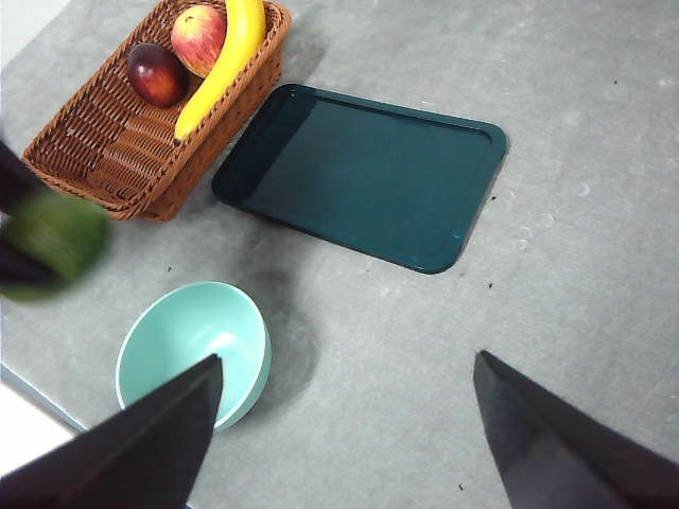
> sideways offset the bowl located at (x=192, y=339) vs gripper
Left 13.7 cm
> How far would my fingertips travel in a straight line to get to the dark tray located at (x=361, y=175)?
Roughly 35.7 cm
